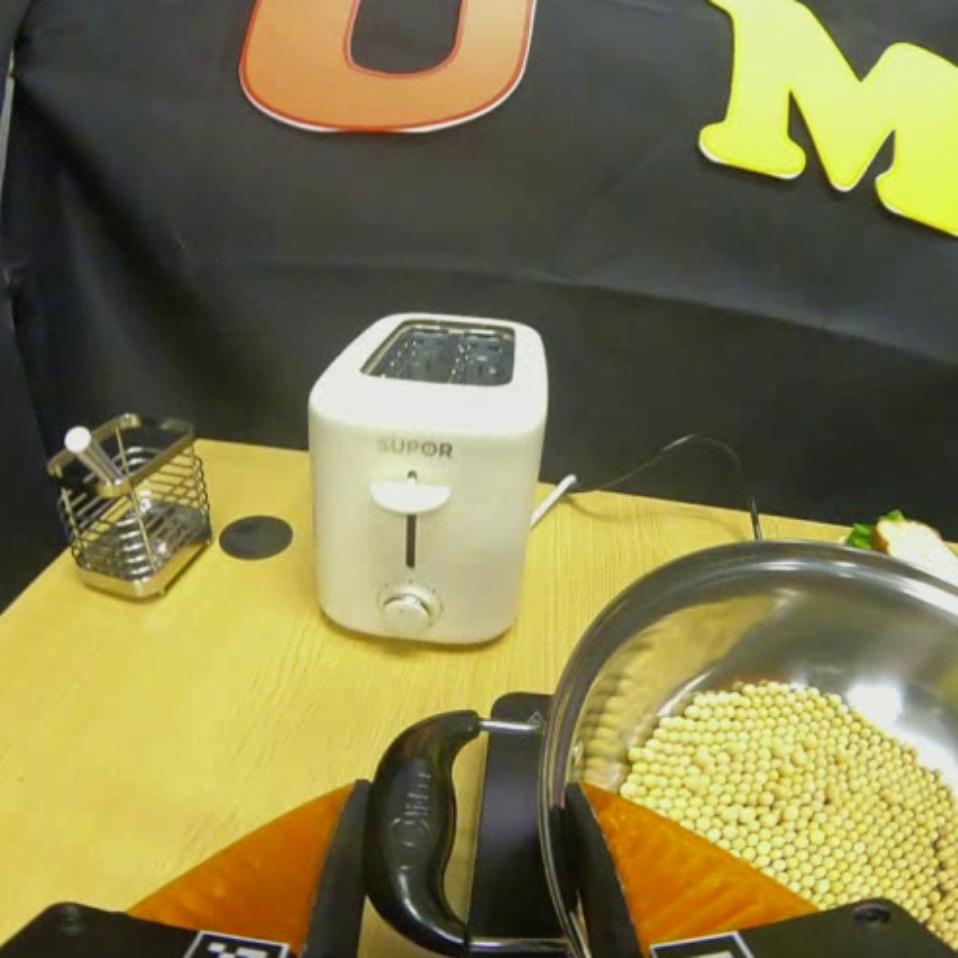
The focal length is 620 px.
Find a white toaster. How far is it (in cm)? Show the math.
Pixel: (427, 398)
Opposite edges: (313, 479), (536, 479)
Span in pixels = 536 − 313 = 223 px
Real span ≈ 11.0 cm
Distance from the camera = focal length × real span ÷ span in pixels = 620 × 11.0 ÷ 223 = 30.6 cm
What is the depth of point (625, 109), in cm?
44.9
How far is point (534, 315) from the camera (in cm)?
56.5
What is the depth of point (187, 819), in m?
0.23
